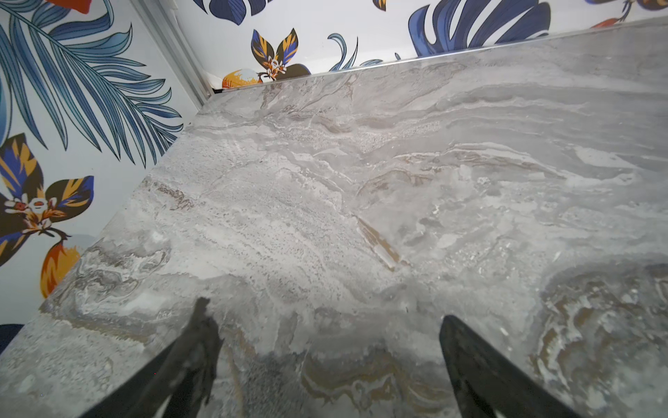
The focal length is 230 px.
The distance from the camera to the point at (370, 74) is 359 mm.
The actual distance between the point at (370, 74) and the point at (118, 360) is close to 400 mm.
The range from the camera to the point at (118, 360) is 158 mm.
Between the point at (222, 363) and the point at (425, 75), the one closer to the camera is the point at (222, 363).
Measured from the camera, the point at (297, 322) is 151 mm away.
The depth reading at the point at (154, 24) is 367 mm.
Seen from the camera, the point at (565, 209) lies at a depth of 164 mm.
